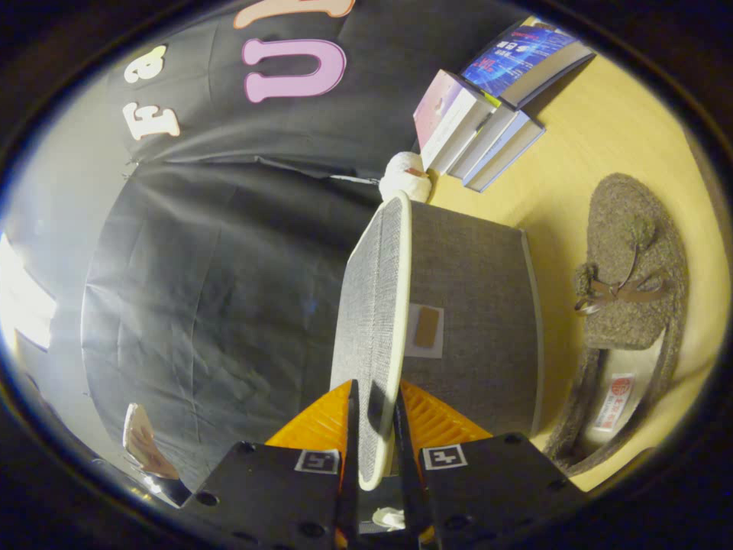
1. For this image, determine the depth of the surface at column 230, row 195. I need it in cm.
About 85.3 cm.
2. quick check: the surface at column 217, row 129 or the surface at column 538, row 202 closer to cam?
That would be the surface at column 538, row 202.
3. Estimate the distance that separates the surface at column 272, row 182 and the surface at column 217, row 129. I need it in cm.
Somewhere around 38.8 cm.
4. If you measured straight from the surface at column 307, row 431 to the surface at column 182, row 390 with a ruler, what would you get? I need it in cm.
Looks like 89.6 cm.
5. What distance is the surface at column 182, row 390 from the camera at? I need it in cm.
Roughly 60.2 cm.
6. Estimate the camera's range to the surface at column 272, row 182. I need it in cm.
Roughly 88.5 cm.
7. How far does the surface at column 580, row 244 lie from the point of view of this shot? I need it in cm.
That's 19.4 cm.
